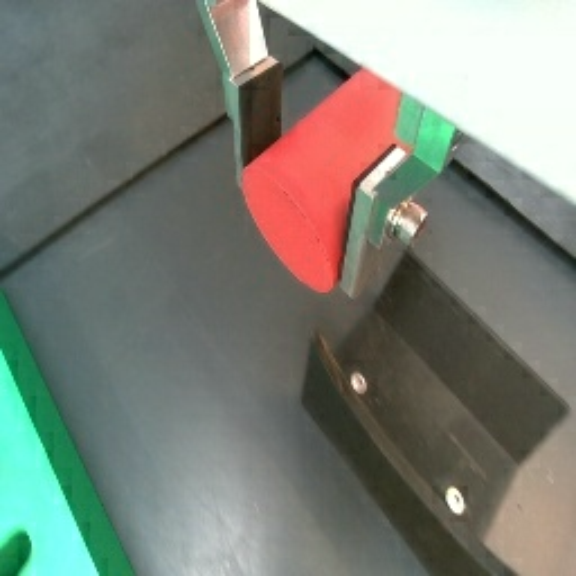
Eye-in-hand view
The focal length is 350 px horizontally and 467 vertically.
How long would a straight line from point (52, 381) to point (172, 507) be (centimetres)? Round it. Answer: 11 cm
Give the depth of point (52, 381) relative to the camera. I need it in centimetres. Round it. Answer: 24 cm
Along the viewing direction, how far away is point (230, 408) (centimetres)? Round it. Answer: 24 cm
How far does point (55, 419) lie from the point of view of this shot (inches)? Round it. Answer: 9 in
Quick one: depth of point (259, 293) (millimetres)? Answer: 274 mm
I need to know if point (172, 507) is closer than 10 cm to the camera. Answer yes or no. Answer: no
